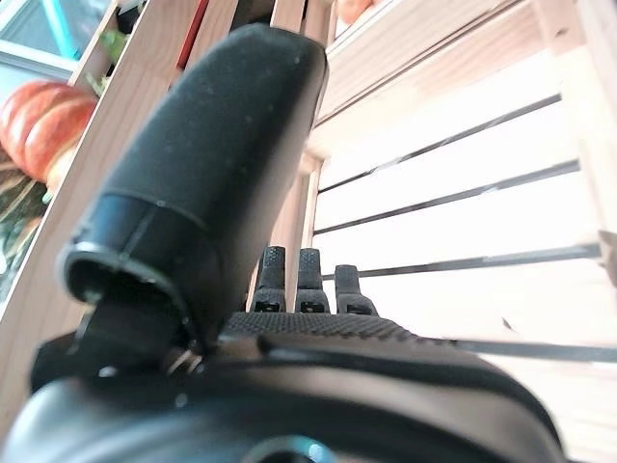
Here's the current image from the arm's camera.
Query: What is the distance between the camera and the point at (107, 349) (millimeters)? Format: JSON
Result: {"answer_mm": 52}
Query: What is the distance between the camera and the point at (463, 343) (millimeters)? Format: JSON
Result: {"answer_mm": 272}
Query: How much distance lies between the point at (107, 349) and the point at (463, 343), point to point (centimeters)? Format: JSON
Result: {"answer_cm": 31}
